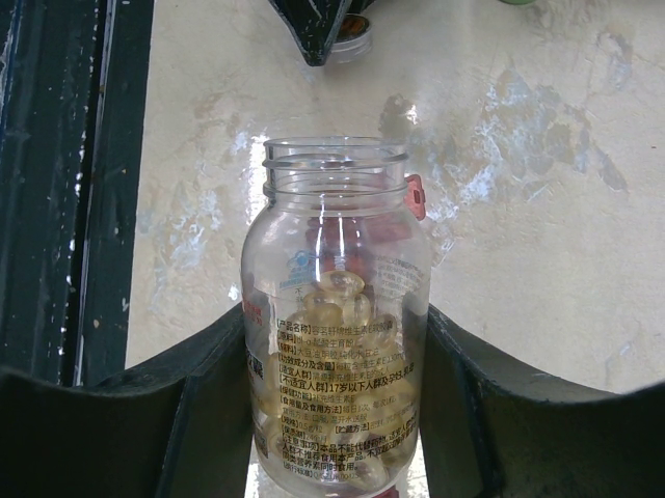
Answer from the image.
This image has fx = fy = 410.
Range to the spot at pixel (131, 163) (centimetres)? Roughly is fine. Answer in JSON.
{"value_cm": 29}
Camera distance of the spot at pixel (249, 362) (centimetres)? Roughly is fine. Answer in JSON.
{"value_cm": 11}
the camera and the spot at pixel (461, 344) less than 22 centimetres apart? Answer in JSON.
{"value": true}
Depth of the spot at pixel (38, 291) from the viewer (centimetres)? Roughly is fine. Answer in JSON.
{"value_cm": 27}
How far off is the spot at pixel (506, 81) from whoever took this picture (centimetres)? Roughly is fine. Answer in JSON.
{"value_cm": 29}
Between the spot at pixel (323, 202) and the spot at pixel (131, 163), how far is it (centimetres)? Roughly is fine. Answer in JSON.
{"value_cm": 26}
